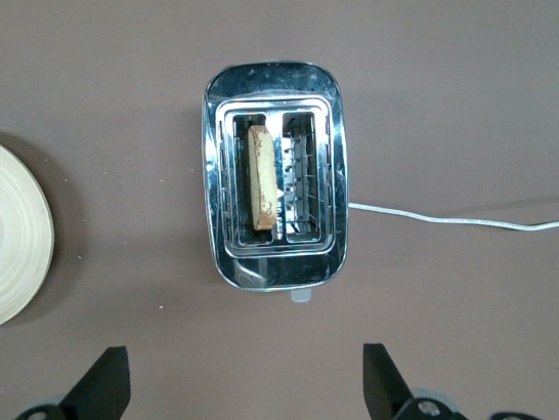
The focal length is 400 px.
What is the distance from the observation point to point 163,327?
620mm

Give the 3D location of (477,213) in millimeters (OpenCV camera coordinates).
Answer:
(313, 6, 629)

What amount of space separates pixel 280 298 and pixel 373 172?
0.244 m

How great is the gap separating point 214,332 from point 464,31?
0.602 meters

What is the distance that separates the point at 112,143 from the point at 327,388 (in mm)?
514

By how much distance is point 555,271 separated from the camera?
25.46 inches

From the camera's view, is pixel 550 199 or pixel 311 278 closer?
pixel 311 278

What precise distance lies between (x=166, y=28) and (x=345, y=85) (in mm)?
278

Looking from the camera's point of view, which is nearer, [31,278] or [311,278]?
[311,278]

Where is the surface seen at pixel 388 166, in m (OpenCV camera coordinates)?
(0.168, -0.067, 0.613)

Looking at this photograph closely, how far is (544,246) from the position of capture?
64.1 cm

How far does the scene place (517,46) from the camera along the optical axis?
23.82 inches

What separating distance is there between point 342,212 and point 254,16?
33.9cm

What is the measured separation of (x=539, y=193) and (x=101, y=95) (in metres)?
0.693

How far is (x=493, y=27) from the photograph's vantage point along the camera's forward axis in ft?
1.968

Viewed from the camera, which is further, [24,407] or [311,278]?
[24,407]

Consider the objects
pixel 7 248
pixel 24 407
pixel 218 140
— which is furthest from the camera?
pixel 24 407

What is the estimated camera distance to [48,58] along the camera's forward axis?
22.41 inches

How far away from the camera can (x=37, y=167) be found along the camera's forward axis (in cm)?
58.8

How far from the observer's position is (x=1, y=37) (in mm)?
563

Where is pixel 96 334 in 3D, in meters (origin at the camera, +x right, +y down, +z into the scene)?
(-0.288, 0.196, 0.617)

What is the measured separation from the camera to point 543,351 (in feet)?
2.167

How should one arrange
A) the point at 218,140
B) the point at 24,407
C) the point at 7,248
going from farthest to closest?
1. the point at 24,407
2. the point at 7,248
3. the point at 218,140
